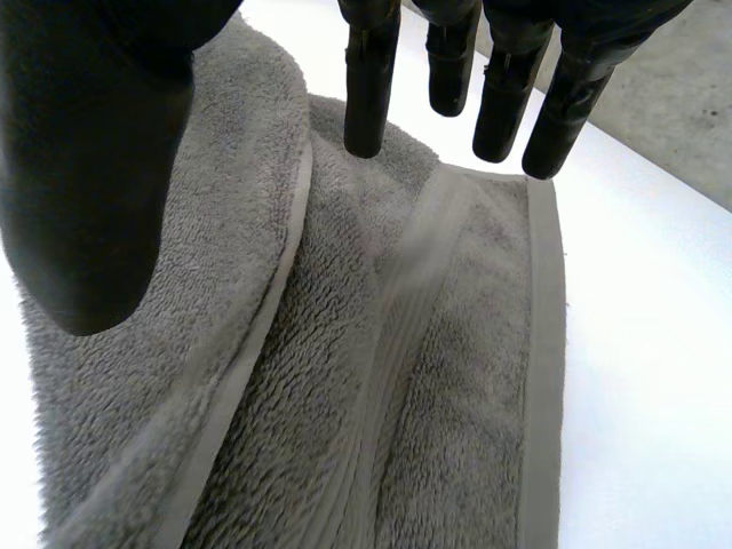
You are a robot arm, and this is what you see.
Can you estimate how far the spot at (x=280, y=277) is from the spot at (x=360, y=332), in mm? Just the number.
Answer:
34
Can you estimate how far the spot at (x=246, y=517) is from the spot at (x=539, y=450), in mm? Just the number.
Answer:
128
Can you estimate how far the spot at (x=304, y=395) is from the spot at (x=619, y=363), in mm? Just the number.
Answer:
205
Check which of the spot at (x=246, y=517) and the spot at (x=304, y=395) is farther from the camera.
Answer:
spot at (x=304, y=395)
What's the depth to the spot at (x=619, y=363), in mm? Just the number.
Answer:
257
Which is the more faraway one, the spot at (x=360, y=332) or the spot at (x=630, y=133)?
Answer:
spot at (x=630, y=133)
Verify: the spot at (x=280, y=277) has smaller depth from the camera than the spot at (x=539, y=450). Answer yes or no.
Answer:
yes
